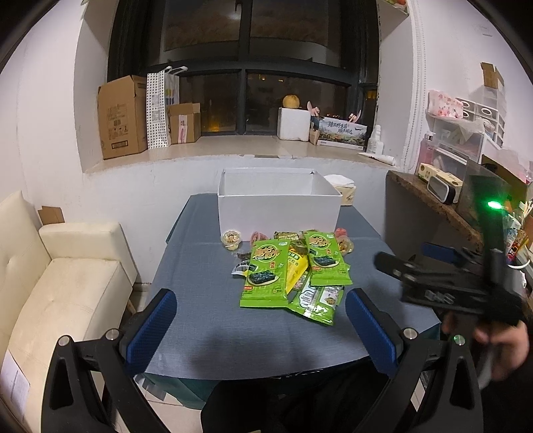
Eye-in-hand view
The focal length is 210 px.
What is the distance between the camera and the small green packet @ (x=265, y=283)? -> Around 13.2 inches.
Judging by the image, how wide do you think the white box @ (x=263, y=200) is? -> Around 11.0 inches.
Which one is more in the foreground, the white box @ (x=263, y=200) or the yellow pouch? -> The yellow pouch.
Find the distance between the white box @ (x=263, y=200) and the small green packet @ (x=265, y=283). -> Around 7.1 inches.
